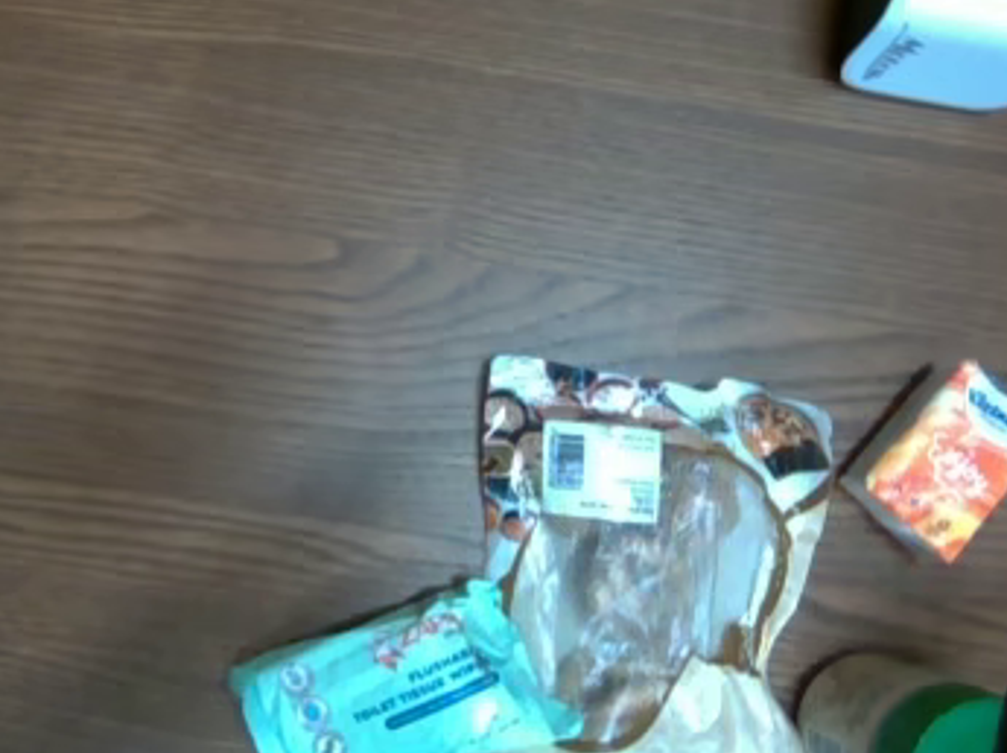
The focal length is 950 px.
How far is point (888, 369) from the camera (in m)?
0.435
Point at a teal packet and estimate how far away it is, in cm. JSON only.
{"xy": [380, 701], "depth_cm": 37.4}
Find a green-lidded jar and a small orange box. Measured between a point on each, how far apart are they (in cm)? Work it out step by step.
Green-lidded jar: pixel (900, 725), depth ≈ 34.6 cm
Small orange box: pixel (938, 468), depth ≈ 40.1 cm
Difference in the image plane ≈ 10.0 cm
Depth difference = 40.1 - 34.6 = 5.5 cm
Total distance = sqrt(difference in the image plane^2 + depth difference^2) = sqrt(10.0^2 + 5.5^2) = 11.4 cm
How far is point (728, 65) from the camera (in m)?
0.445
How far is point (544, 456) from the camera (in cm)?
40.3
